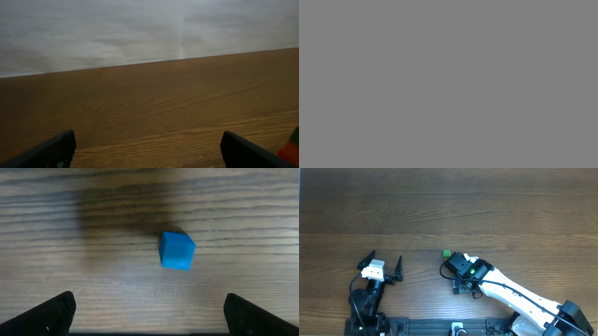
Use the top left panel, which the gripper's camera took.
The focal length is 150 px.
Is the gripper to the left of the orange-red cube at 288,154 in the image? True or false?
True
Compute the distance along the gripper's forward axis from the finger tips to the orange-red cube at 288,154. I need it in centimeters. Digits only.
9.4
